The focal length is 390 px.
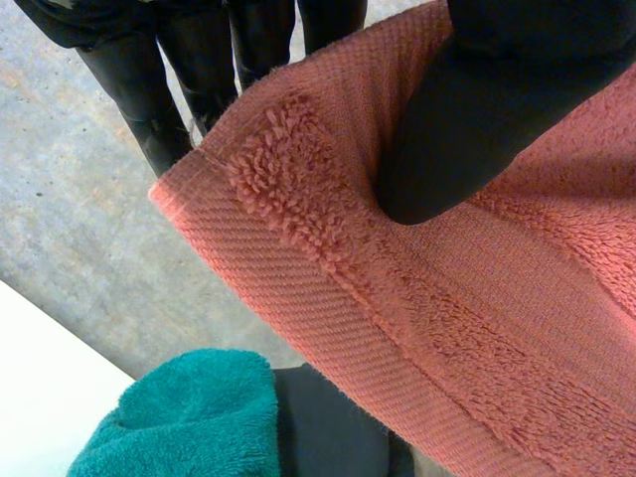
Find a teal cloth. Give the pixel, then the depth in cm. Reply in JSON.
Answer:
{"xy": [188, 417], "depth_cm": 25.4}

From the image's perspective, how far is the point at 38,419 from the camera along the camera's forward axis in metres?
0.459

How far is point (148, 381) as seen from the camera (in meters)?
0.314

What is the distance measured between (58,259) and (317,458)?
48.6cm

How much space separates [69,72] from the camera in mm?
524

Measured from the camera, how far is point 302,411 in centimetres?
29.6

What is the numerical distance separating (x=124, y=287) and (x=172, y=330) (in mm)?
95

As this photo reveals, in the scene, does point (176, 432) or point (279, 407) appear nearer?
point (176, 432)

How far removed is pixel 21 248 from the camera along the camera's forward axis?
54.4 centimetres

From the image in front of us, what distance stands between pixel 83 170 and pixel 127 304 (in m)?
0.202

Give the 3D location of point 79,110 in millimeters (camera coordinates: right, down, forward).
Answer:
(-331, -181, 533)

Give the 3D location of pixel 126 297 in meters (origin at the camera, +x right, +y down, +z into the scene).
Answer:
(-0.285, 0.083, 0.576)

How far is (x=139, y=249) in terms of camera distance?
1.871ft

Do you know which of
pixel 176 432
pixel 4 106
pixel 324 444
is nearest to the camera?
pixel 176 432

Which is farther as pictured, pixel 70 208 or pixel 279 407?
pixel 70 208

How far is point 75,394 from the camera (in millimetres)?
505

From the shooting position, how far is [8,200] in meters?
0.533

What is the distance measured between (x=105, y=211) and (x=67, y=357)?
0.207 metres
